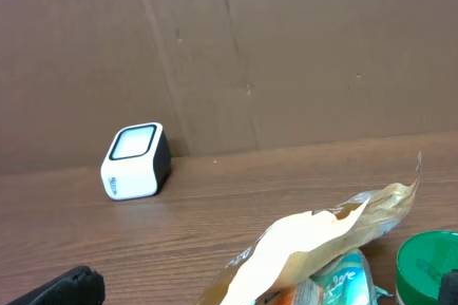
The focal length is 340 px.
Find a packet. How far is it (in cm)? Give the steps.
Pixel: (312, 235)
Edge pixels: (286, 217), (316, 270)
Size in pixels = √((316 − 286)² + (270 − 217)²) = 61 px
True size ≈ 4.0 cm
Distance = focal length × true size / size in pixels = 340 × 4.0 / 61 = 22.3 cm
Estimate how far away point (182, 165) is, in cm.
65.7
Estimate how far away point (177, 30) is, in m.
0.586
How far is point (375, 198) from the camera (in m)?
0.256
